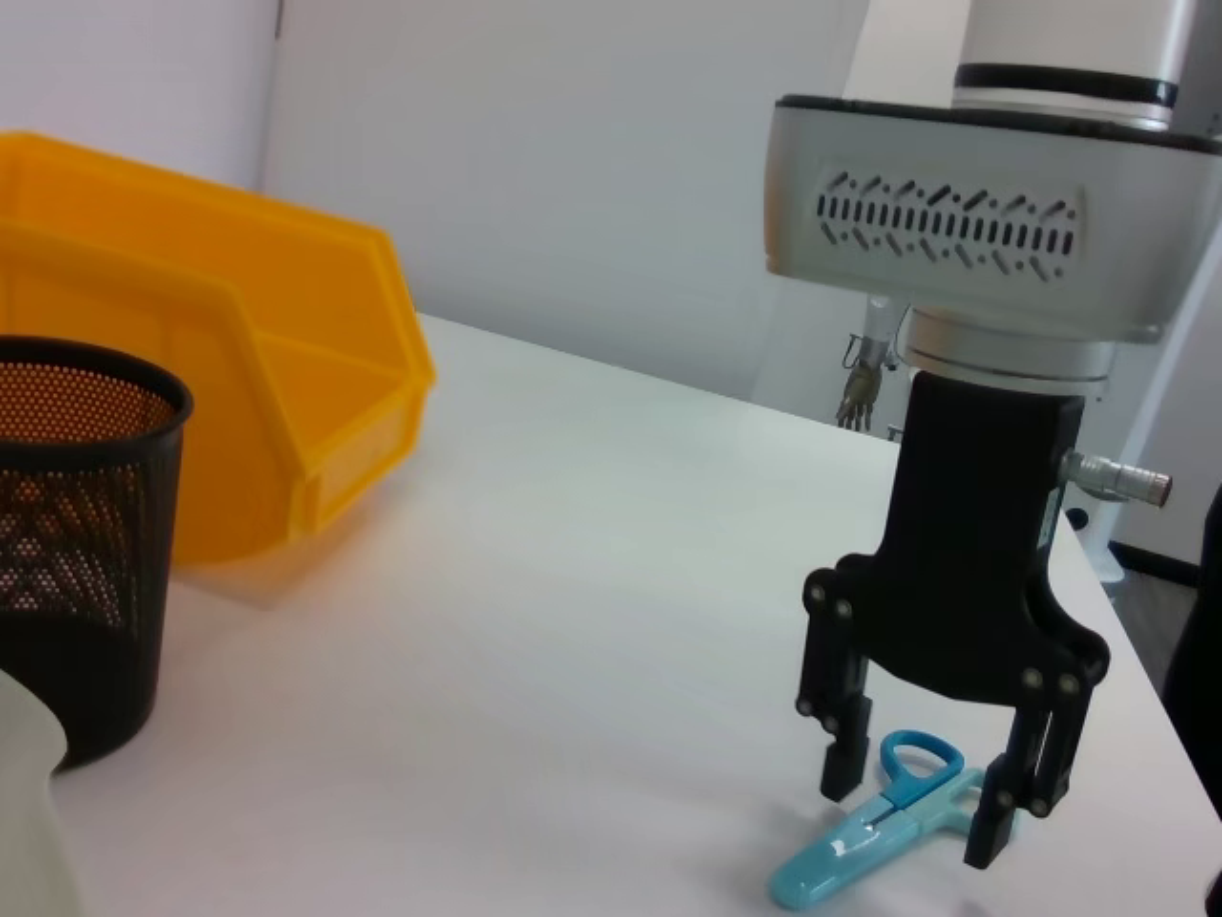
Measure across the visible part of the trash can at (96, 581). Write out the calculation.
Real span ≈ 12.3 cm
Edge pixels: (96, 348), (96, 757)
Span in pixels = 757 - 348 = 409 px
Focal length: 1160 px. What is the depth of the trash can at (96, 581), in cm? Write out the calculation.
Depth = focal length × real span / span in pixels = 1160 × 12.3 / 409 = 34.9 cm
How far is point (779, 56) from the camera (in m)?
0.788
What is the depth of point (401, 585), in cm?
48.3
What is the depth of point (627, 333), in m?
0.870
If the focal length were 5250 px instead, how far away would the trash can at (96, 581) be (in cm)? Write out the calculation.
Depth = focal length × real span / span in pixels = 5250 × 12.3 / 409 = 157.9 cm
